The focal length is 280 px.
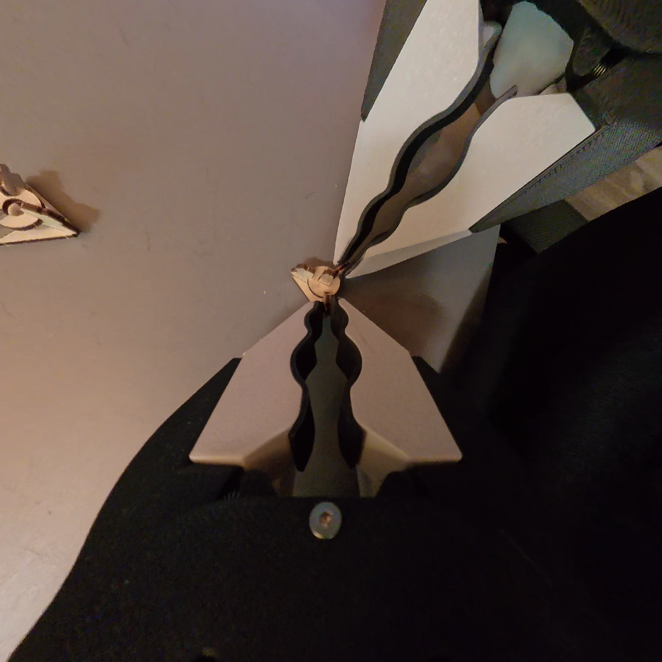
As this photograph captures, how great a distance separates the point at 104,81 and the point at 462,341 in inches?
9.83

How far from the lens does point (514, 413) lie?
0.156 meters

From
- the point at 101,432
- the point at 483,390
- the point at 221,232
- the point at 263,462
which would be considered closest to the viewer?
the point at 263,462

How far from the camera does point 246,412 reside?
2.95 inches

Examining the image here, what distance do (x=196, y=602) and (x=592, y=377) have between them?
178 mm

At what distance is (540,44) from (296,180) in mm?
118

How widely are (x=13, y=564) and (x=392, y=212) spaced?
24.6 cm

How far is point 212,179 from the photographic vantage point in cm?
15.1

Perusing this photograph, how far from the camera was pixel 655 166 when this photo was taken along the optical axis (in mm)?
1708

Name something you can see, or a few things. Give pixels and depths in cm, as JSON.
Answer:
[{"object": "grey table", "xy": [179, 143], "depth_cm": 14.8}]

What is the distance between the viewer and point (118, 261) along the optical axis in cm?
13.2

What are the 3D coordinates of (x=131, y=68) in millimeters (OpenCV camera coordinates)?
(-104, -137, 145)

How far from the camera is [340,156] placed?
18.0 cm

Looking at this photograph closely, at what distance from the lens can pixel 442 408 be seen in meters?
0.077

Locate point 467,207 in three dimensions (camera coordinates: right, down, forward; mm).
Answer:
(50, -46, 102)

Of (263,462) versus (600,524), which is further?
(600,524)

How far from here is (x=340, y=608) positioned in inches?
1.60

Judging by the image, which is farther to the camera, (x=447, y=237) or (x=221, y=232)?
(x=221, y=232)
